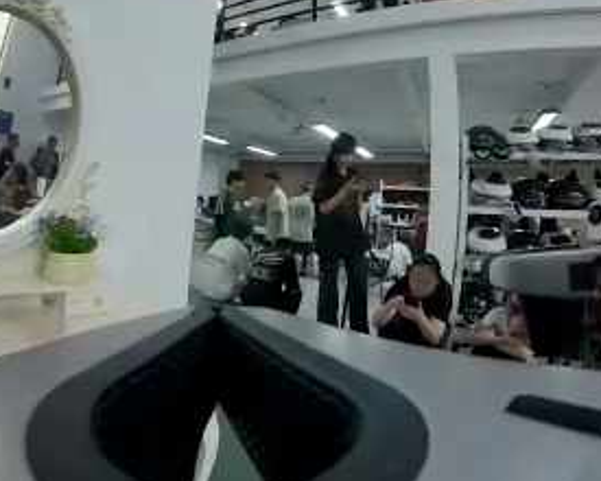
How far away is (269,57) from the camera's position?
293.7cm

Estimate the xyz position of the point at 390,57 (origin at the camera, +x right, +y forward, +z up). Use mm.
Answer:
(824, 2531, 1489)

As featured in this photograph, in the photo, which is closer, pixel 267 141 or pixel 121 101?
pixel 121 101

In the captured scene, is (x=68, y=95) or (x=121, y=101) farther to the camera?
(x=121, y=101)

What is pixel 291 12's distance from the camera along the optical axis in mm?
2932

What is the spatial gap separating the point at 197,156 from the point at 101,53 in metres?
0.572

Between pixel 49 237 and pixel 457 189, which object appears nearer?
pixel 49 237

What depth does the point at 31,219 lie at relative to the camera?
65.6cm

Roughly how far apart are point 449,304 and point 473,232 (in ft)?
2.773

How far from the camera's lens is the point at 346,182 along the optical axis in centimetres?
244.7

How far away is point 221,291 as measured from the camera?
11.274 feet

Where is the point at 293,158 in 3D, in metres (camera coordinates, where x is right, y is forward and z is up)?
(-0.080, 5.124, 1.273)

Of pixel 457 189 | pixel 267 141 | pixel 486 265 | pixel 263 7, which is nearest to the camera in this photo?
pixel 486 265

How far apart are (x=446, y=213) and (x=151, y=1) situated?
7.944 feet

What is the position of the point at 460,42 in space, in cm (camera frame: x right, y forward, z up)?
(136.9, 230.4, 148.9)

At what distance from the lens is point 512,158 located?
2375 mm

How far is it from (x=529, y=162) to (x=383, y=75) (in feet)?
5.077

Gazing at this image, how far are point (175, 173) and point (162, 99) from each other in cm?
28.0

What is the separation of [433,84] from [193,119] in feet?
6.947

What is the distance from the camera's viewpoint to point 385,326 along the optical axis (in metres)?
2.126

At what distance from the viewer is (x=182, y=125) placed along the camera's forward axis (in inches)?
43.98

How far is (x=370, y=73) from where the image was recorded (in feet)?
9.641

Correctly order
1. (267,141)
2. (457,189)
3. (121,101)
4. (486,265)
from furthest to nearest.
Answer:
(267,141), (457,189), (486,265), (121,101)
